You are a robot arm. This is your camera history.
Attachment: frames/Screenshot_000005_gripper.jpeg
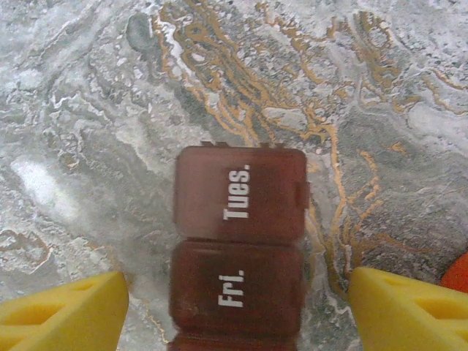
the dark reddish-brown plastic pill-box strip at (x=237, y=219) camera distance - 8.8 cm
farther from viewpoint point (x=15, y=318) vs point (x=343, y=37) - point (x=343, y=37)
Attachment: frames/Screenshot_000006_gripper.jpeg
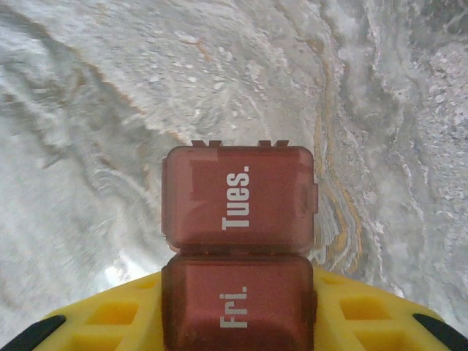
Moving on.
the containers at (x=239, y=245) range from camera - 7.4 cm
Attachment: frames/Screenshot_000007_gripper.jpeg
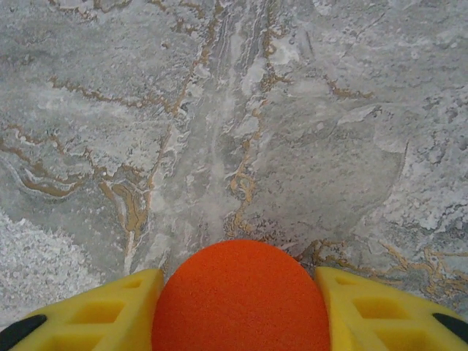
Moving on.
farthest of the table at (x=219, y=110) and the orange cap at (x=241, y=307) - the table
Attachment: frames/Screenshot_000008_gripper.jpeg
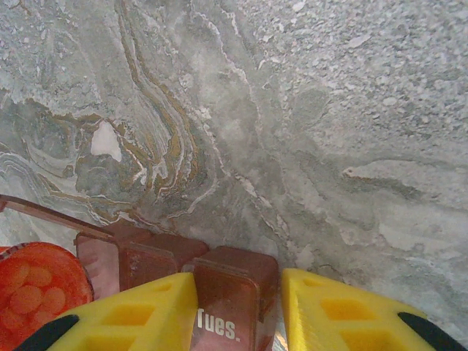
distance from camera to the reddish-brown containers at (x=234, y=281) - 8.7 cm
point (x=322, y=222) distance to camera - 9.5 cm
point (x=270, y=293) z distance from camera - 9.3 cm
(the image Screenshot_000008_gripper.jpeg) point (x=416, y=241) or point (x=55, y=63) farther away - point (x=55, y=63)
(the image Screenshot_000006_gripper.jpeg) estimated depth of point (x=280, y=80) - 15.1 cm
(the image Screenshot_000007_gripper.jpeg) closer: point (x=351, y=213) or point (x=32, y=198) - point (x=351, y=213)
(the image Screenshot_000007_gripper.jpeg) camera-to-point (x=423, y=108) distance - 10.5 cm
